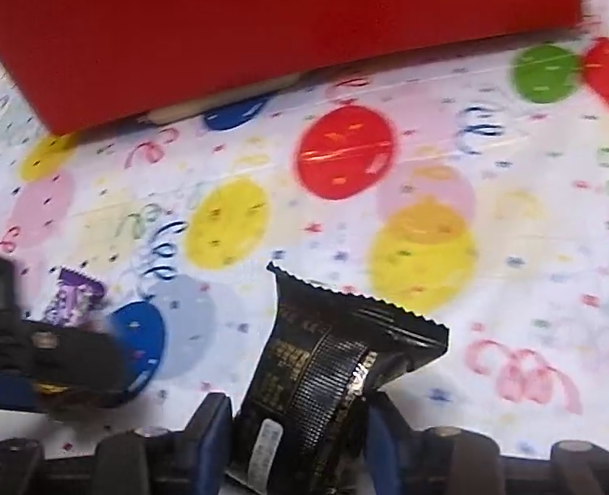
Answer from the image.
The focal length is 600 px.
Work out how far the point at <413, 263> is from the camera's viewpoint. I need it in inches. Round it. 8 in from the camera.
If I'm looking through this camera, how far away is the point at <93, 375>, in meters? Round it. It's roughly 0.17 m from the lens.
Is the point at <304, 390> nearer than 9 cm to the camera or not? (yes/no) no
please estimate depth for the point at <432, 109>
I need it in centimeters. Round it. Depth: 25 cm.
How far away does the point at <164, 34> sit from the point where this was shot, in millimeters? That's 255 mm.
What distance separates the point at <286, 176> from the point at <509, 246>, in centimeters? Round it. It's about 10 cm.
